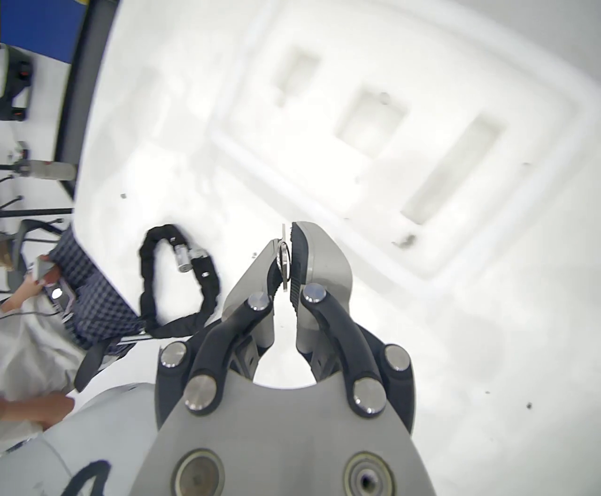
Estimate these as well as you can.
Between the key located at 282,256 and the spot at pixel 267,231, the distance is 20 centimeters.
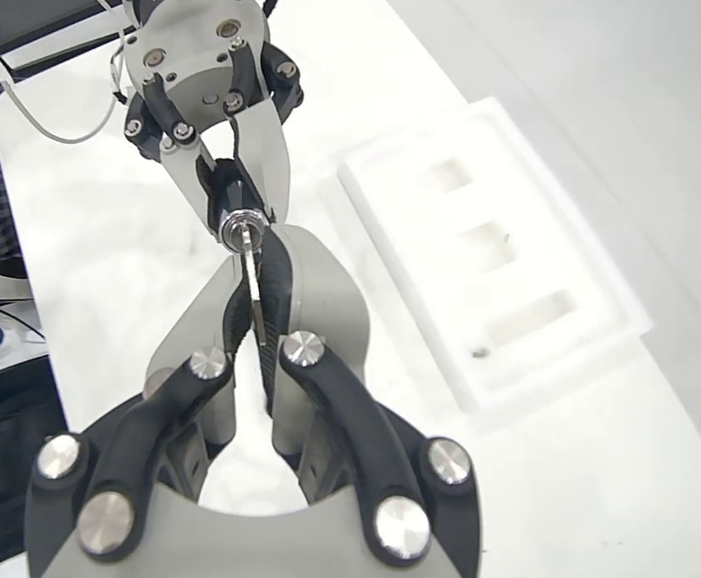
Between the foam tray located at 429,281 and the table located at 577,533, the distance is 29 centimeters.
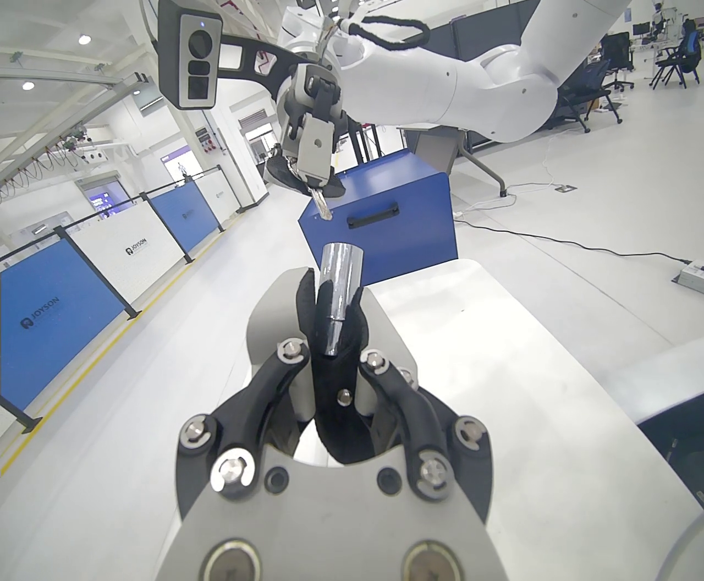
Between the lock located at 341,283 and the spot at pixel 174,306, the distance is 330 centimeters.
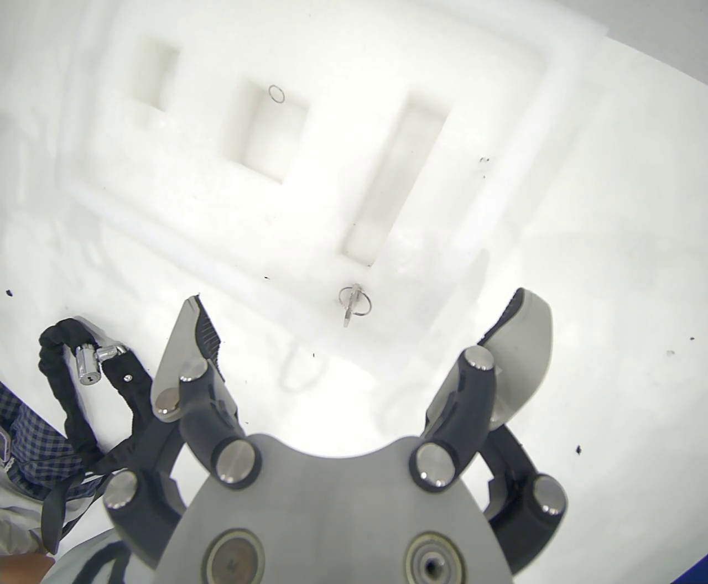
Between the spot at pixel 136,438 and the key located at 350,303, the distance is 30 centimeters.
